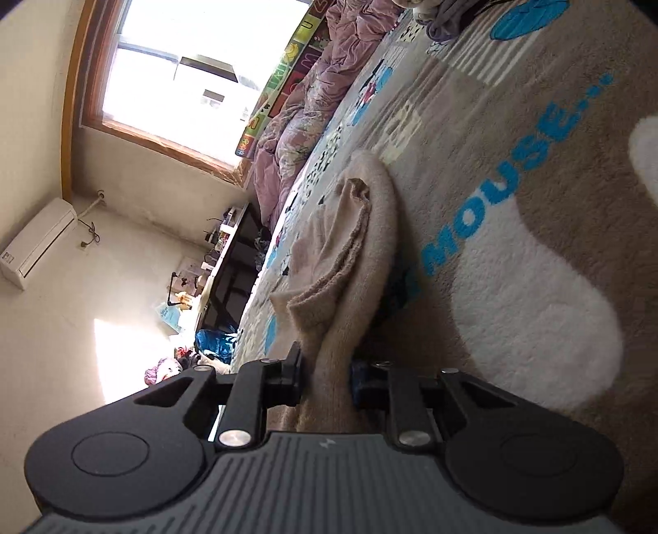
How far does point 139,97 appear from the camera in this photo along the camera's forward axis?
5.193 ft

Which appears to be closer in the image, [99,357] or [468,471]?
[468,471]

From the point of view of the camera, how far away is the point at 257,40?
1.371 meters

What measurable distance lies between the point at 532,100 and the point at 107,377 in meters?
2.088

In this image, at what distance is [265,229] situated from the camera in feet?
6.586

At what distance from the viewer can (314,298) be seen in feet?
0.493

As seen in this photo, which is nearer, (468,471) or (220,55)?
(468,471)

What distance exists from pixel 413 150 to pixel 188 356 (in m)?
1.523

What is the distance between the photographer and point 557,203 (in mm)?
112

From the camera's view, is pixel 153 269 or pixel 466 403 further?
pixel 153 269

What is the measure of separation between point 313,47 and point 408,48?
1.137 m

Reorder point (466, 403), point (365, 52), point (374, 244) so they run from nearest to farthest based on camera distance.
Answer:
point (466, 403), point (374, 244), point (365, 52)

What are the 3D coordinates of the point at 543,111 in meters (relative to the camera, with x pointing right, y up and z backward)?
(0.131, 0.099, -0.128)

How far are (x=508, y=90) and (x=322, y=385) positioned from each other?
235 mm

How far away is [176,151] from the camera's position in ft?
5.990

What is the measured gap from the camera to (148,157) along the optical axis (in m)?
1.852

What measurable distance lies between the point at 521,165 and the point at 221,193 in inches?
85.85

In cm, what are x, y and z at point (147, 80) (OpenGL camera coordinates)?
(-121.9, 134.5, -149.7)

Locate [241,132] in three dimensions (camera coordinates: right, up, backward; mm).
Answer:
(-552, 944, -1791)

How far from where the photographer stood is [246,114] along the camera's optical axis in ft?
5.582

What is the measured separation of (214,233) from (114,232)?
0.885 metres

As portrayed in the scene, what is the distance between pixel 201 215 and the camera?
2205 mm

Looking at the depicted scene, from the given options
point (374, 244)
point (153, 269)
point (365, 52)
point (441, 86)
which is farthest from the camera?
point (153, 269)
